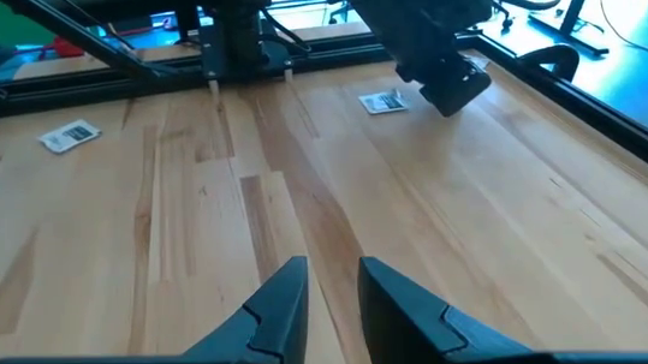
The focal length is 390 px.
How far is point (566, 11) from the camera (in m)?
2.834
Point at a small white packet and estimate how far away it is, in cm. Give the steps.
Location: (78, 132)
Opposite edges: (46, 146), (92, 127)
Size in the image = √((92 − 46)² + (146 − 127)²) = 50 px
True size ≈ 5.6 cm
Distance = focal length × true size ÷ size in the image = 390 × 5.6 ÷ 50 = 43.7 cm
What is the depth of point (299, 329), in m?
0.081
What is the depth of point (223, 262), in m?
0.322
